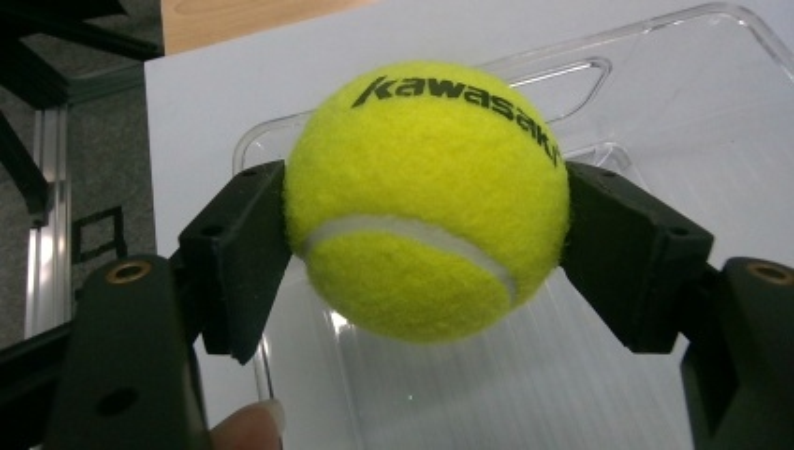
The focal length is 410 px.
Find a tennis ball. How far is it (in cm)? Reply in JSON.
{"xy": [426, 182], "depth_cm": 8.1}
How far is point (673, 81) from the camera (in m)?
0.16
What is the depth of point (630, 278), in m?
0.08
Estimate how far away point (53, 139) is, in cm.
102.0
